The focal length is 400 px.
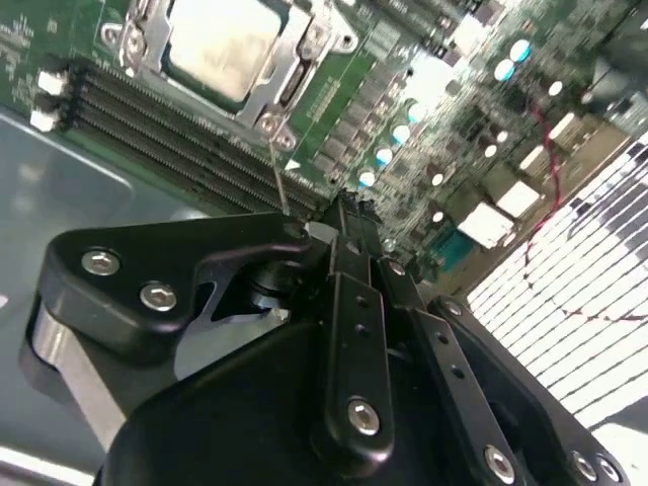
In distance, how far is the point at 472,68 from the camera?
7.20 inches

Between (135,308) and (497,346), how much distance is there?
0.288ft

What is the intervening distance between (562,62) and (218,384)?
0.653 ft

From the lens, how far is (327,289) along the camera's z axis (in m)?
0.10

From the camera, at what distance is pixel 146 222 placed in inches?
8.10

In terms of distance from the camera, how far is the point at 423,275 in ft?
0.74

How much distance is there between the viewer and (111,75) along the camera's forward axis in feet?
0.63

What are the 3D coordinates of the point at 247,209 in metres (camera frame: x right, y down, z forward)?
(-0.042, -0.018, 0.228)

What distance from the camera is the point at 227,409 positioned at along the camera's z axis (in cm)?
6.1

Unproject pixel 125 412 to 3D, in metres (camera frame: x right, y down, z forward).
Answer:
(-0.030, 0.026, 0.061)

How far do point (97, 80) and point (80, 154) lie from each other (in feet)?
0.14

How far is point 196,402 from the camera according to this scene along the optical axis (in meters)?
0.06

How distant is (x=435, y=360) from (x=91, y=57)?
0.673 ft

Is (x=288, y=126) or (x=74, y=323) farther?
(x=288, y=126)

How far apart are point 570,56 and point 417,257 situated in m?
0.12

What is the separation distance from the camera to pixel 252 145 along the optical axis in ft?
0.68

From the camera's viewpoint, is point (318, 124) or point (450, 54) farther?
point (318, 124)

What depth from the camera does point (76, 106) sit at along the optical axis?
0.650 ft

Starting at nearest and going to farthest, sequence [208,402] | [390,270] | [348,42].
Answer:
1. [208,402]
2. [390,270]
3. [348,42]

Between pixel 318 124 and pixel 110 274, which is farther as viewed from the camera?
pixel 318 124

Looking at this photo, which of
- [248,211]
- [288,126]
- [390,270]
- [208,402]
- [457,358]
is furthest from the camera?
[248,211]

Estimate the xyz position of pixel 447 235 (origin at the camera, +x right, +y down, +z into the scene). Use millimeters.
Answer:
(71, -3, 228)

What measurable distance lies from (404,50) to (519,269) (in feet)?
0.37
